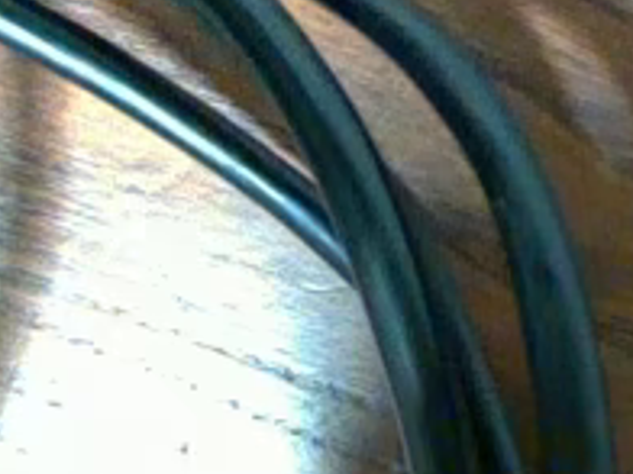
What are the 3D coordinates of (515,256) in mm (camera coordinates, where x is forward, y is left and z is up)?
(92, -18, -2)

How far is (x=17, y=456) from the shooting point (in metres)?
0.11

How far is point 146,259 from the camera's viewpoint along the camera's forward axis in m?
0.10

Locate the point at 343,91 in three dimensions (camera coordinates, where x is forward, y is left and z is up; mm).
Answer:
(98, -3, 13)

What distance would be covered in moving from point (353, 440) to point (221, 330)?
1.6 centimetres

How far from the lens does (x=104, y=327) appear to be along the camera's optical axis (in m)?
0.10

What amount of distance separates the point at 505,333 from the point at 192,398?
31 millimetres

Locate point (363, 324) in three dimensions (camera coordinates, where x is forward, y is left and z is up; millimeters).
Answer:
(100, -5, -8)

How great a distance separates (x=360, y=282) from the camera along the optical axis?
90 millimetres

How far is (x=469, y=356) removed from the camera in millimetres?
90

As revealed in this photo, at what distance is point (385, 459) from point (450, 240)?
2.2 centimetres

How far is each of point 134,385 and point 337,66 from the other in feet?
0.12

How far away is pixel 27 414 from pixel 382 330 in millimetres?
39

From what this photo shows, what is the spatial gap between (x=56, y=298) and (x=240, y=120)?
2.5cm

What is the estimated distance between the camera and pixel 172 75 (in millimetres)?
102

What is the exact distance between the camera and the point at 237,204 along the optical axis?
0.10 meters

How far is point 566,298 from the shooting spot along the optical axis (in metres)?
0.09

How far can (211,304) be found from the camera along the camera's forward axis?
0.10 m
